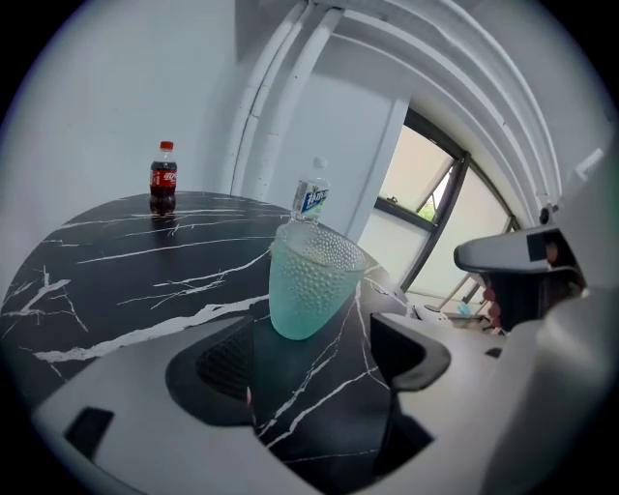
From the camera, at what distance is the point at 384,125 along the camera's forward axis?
0.68 meters

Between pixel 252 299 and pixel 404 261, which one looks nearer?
pixel 252 299

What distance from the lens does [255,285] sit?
18.0cm

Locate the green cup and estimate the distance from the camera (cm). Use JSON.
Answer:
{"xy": [312, 281], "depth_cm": 9.2}

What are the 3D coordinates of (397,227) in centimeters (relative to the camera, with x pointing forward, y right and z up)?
(124.7, 80.5, 17.8)

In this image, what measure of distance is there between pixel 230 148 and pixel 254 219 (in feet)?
1.54

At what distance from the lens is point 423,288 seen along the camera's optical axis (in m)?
1.53

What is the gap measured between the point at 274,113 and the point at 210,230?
61.0 cm

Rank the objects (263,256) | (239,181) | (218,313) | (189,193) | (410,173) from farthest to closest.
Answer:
(410,173) > (239,181) > (189,193) > (263,256) > (218,313)

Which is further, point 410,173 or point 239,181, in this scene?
point 410,173

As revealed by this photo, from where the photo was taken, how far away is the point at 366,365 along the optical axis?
121 millimetres

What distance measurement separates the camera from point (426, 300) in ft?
5.21

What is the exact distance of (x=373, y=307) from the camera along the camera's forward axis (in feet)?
0.69

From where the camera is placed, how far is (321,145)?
720 millimetres

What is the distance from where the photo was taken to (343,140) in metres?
0.72

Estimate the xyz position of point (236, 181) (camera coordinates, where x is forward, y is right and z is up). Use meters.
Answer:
(0.628, -0.359, 0.317)

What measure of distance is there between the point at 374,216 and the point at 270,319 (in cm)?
125.6

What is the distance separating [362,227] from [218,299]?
92.5 cm
